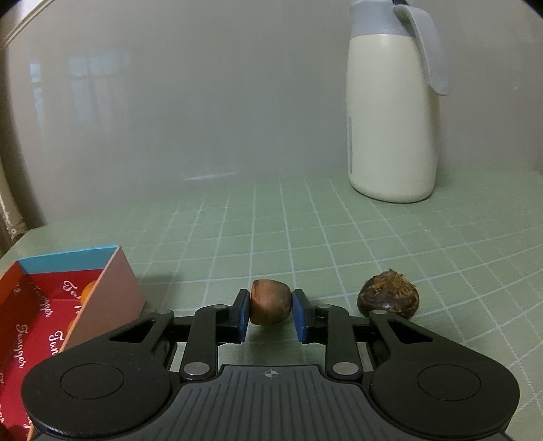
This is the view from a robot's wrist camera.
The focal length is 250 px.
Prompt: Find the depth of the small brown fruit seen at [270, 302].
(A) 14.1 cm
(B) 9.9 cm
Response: A

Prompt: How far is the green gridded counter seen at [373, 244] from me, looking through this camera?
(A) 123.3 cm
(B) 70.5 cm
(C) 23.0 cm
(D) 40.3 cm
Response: C

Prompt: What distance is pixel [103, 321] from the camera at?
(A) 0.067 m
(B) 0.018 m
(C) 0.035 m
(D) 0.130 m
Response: D

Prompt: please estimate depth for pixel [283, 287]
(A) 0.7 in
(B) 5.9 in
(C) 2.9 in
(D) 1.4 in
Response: B

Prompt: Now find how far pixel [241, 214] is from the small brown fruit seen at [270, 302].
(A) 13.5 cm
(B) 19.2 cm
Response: B

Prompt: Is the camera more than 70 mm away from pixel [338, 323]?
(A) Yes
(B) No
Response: A

